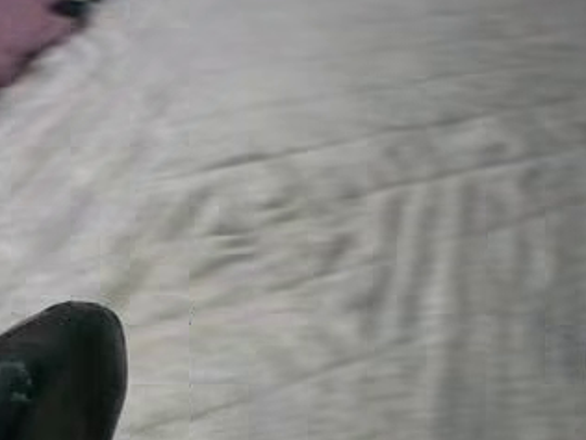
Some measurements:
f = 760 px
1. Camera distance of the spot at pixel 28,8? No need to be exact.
Approx. 100 centimeters.
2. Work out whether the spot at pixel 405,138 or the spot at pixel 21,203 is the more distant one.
The spot at pixel 405,138.
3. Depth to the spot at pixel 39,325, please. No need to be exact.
Approx. 9 centimeters.
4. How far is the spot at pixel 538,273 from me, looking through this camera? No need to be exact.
Approx. 71 centimeters.
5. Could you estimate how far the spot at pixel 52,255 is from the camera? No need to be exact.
Approx. 65 centimeters.
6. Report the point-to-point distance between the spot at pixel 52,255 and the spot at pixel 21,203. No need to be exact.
Approx. 8 centimeters.
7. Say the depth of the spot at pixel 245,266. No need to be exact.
Approx. 67 centimeters.
